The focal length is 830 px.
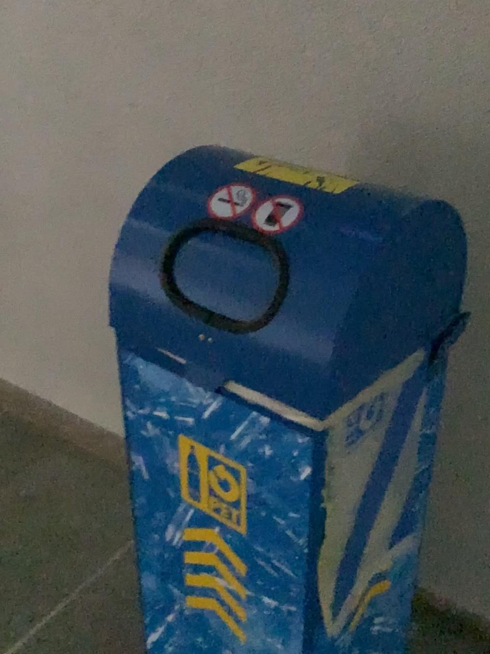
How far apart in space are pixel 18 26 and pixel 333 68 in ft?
2.66

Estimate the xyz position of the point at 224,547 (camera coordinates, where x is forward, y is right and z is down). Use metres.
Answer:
(1.27, -0.03, 0.34)

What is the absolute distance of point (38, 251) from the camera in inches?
84.9

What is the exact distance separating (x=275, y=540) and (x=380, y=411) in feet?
0.77

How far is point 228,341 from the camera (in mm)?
1065

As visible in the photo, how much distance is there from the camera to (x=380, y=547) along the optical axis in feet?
4.49

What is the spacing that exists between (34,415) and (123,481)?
1.36 ft

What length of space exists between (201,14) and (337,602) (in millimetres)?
1068

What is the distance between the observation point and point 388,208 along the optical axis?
40.7 inches

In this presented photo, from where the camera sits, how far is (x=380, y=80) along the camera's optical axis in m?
1.39

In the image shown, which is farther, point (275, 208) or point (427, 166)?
point (427, 166)

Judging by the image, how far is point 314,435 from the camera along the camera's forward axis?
1.04 meters

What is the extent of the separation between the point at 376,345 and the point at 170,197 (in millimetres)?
347

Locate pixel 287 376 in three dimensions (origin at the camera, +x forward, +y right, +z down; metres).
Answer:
(1.02, 0.05, 0.06)

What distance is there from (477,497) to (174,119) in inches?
38.4

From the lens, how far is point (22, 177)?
2.06 metres

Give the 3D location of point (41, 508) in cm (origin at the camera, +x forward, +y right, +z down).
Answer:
(214, -53, 47)

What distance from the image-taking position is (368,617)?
4.74 ft

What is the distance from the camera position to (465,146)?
136 cm
